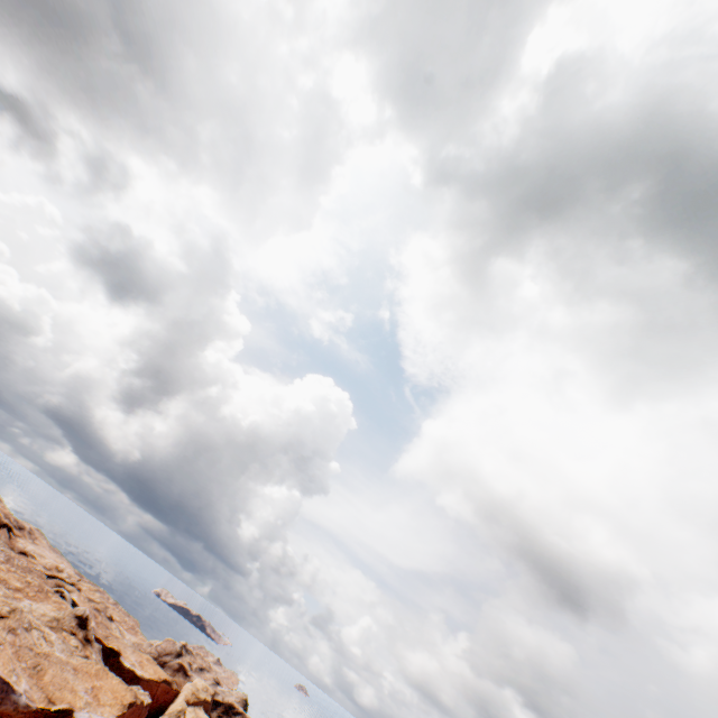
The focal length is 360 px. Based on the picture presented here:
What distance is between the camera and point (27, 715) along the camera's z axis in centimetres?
2897

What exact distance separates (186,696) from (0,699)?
4932 cm

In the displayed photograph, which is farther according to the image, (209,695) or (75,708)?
(209,695)

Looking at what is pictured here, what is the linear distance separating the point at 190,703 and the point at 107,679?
34956mm

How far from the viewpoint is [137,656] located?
64.2 m

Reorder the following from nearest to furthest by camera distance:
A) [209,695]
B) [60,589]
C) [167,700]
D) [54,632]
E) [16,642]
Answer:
1. [16,642]
2. [54,632]
3. [60,589]
4. [167,700]
5. [209,695]

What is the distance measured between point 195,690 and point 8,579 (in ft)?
131

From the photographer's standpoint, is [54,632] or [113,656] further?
[113,656]

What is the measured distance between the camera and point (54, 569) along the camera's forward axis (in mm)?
68062

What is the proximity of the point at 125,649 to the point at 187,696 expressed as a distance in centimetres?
1407

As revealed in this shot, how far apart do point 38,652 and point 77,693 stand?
630 cm

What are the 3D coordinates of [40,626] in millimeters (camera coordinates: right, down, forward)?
(-37459, 31513, 42281)

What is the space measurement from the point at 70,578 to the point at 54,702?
4820 centimetres

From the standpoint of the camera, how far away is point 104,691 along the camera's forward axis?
38.1 m

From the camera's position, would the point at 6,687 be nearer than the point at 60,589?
Yes

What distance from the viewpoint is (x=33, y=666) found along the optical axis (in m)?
35.2

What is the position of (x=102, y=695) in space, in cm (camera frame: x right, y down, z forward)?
(-2676, 3507, 3747)

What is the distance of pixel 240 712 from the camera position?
7212cm

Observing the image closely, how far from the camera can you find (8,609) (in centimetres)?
3712

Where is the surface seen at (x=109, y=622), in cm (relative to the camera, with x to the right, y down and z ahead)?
(-4719, 4974, 6788)

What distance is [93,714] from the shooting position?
1355 inches

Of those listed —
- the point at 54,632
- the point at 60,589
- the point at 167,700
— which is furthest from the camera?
the point at 167,700

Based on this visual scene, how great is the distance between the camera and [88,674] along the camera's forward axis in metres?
38.7
